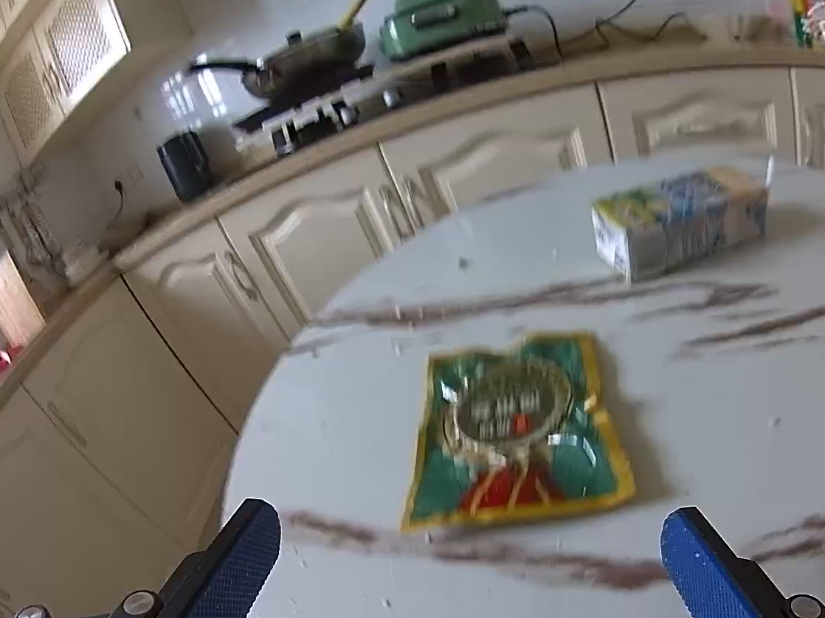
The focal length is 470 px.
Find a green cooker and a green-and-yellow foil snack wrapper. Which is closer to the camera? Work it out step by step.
Green cooker: at (456, 10), depth ≈ 69.9 cm
Green-and-yellow foil snack wrapper: at (517, 439), depth ≈ 22.3 cm
Compare the depths: 22.3 < 69.9
Closer: green-and-yellow foil snack wrapper
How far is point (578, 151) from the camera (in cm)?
78.9
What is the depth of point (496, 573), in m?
0.17
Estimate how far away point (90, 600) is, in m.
0.74
